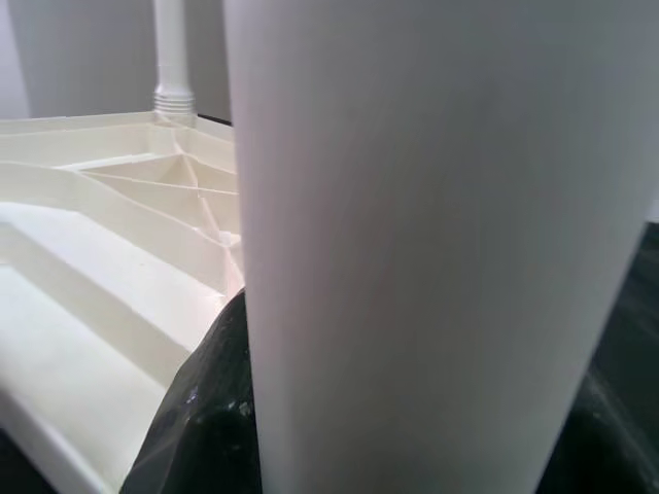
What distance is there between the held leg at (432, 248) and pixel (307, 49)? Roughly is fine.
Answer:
Approximately 3 cm
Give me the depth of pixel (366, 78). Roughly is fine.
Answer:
Approximately 5 cm
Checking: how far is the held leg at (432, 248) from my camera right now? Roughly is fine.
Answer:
Approximately 5 cm
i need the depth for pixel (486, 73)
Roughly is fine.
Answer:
Approximately 4 cm
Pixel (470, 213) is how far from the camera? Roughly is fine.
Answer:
Approximately 5 cm
